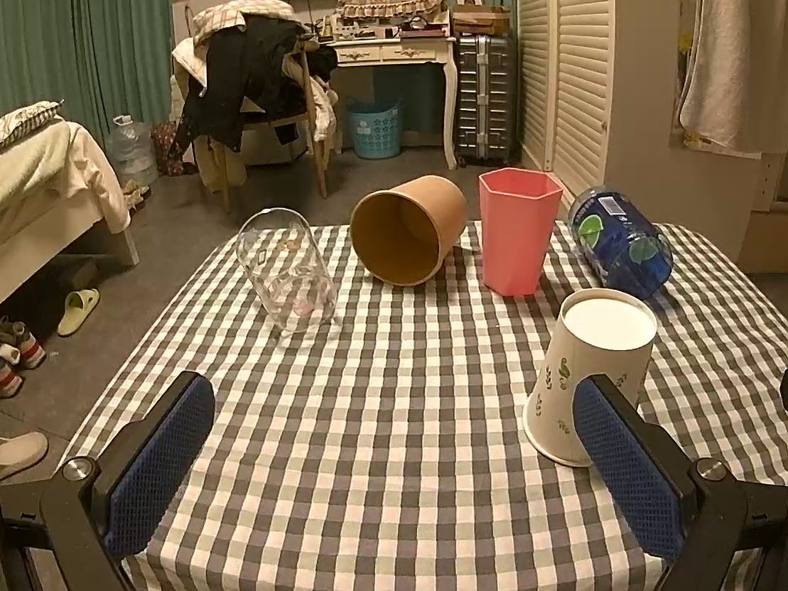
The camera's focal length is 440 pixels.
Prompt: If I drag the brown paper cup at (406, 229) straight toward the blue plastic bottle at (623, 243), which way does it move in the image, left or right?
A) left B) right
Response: B

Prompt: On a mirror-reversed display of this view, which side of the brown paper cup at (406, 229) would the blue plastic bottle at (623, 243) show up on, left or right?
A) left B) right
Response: A

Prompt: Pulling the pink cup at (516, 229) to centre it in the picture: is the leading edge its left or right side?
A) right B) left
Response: B

